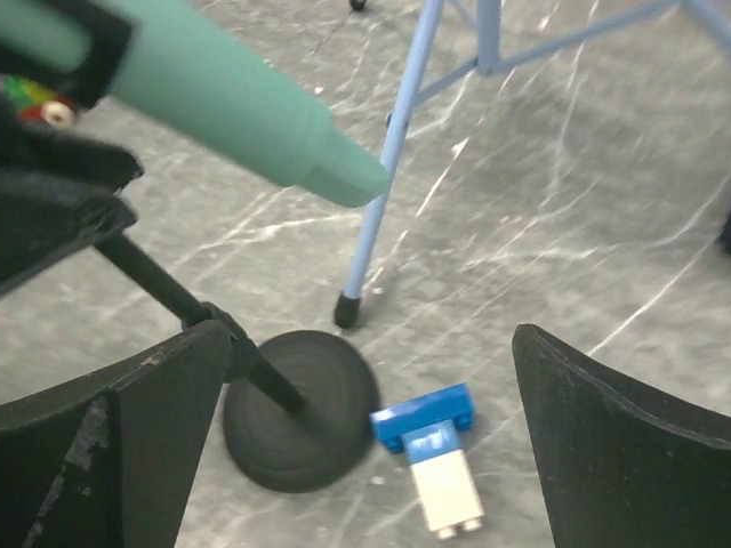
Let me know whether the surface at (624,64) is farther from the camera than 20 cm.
Yes
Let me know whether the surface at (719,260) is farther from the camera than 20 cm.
Yes
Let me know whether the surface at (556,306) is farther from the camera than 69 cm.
No
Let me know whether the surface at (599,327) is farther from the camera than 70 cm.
No
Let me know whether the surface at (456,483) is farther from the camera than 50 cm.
No
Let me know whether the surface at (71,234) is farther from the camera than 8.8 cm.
Yes
